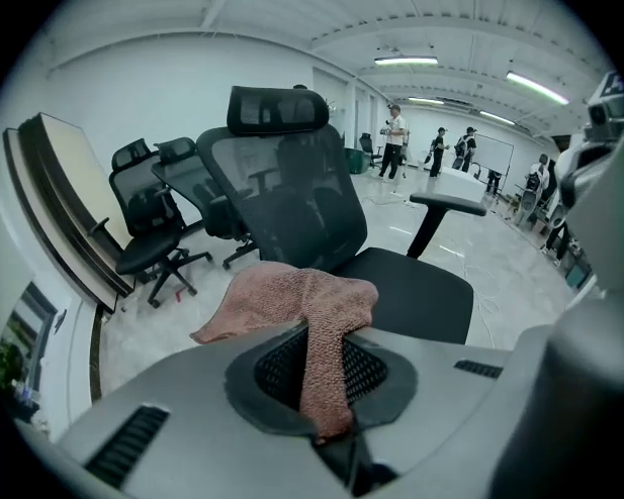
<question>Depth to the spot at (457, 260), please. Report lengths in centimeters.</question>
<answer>114 centimeters.</answer>
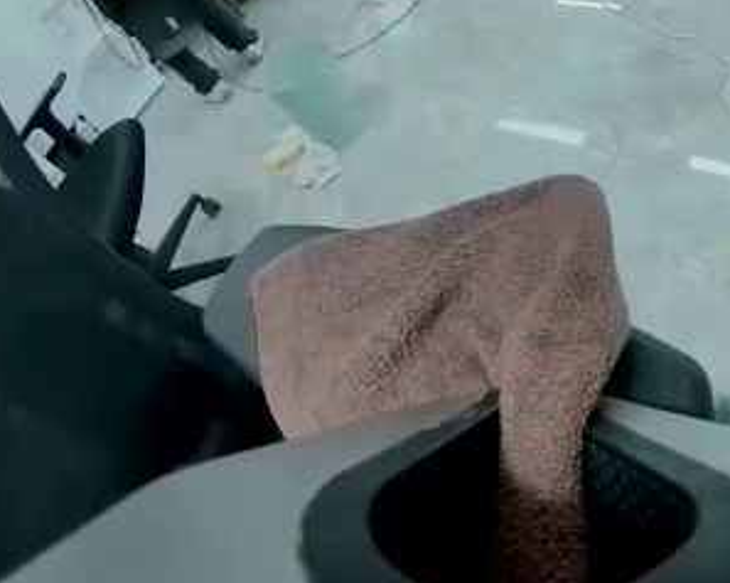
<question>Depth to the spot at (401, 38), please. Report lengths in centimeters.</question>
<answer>134 centimeters.</answer>
